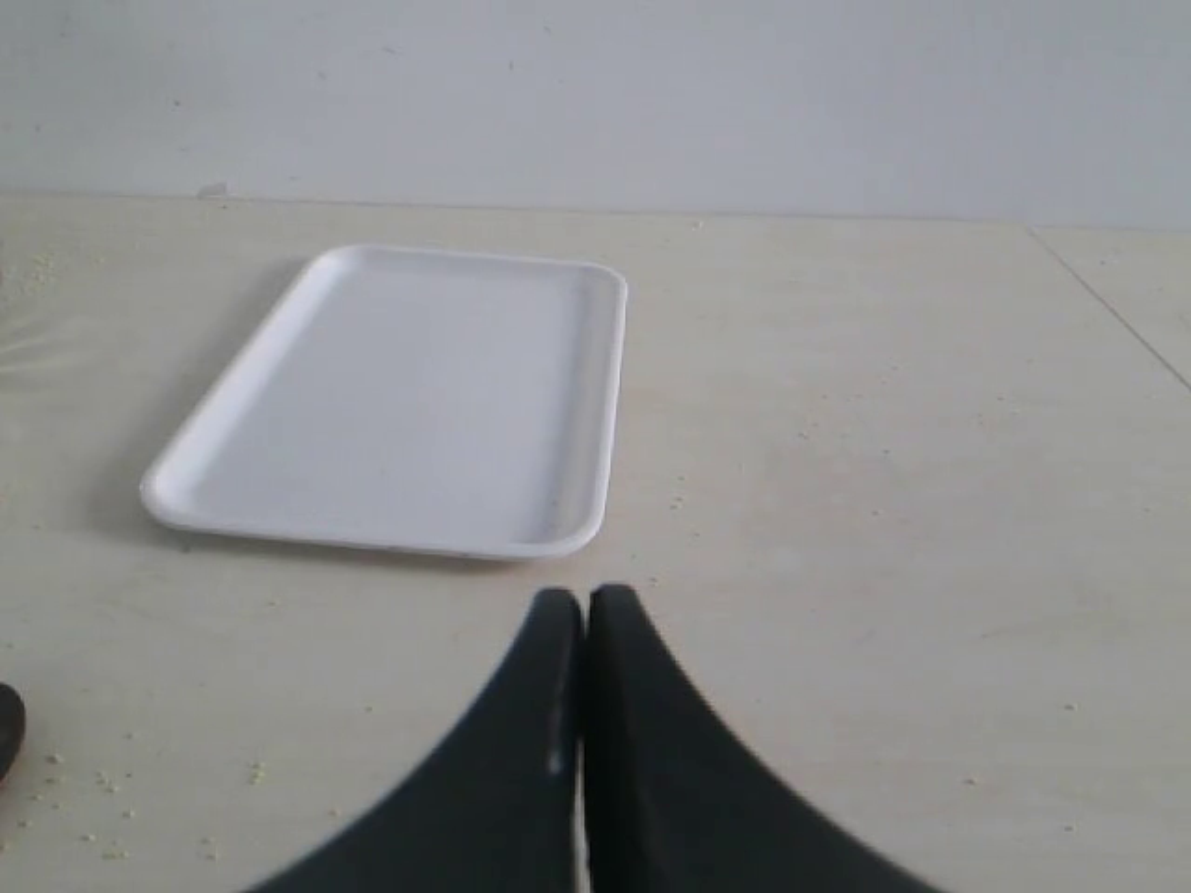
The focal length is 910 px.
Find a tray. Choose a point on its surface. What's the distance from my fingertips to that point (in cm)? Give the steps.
Where the fingertips would meet: pixel (587, 650), depth ≈ 12.0 cm
Tray: pixel (419, 400), depth ≈ 46.7 cm
Ahead = object depth - fingertip depth = 46.7 - 12.0 = 34.7 cm
Right of the fingertips ≈ -8.7 cm
Down from the fingertips ≈ -3.5 cm
Distance = √(ahead² + right² + down²) = √(34.7² + (-8.7)² + (-3.5)²) = 35.9 cm
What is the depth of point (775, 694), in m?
0.330
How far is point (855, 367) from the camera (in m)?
0.518
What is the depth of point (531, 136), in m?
0.643
